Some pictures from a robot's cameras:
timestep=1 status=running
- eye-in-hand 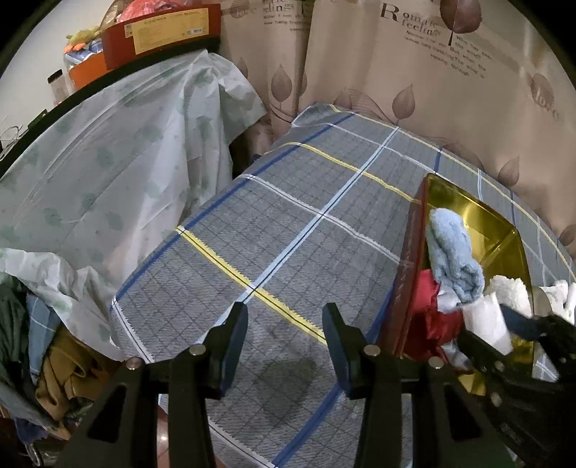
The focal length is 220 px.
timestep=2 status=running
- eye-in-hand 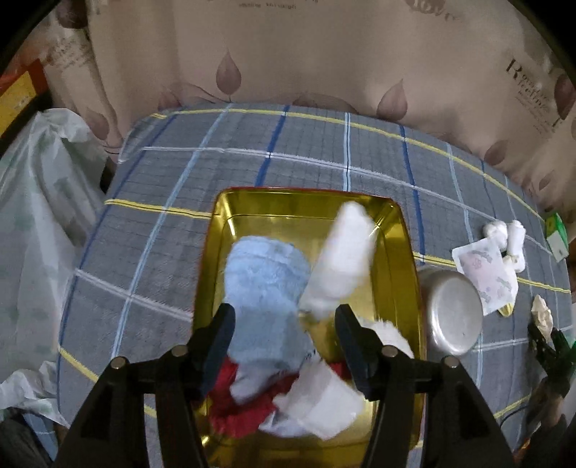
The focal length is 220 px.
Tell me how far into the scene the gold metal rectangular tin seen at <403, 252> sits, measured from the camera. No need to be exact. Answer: around 18 cm
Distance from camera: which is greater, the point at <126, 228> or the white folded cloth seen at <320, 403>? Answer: the point at <126, 228>
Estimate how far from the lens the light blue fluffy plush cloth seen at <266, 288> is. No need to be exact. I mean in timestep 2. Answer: around 16 cm
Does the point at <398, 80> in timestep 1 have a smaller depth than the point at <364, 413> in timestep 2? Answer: no
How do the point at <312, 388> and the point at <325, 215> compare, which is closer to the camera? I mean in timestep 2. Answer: the point at <312, 388>
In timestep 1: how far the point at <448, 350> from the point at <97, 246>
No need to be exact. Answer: around 74 cm
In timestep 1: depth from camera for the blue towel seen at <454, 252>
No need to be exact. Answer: around 15 cm
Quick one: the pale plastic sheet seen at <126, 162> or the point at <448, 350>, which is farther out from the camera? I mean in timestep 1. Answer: the pale plastic sheet seen at <126, 162>
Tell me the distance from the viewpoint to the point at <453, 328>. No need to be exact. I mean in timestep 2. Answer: around 15 cm
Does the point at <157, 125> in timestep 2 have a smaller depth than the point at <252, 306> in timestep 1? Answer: no
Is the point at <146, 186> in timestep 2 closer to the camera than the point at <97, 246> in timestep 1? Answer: yes
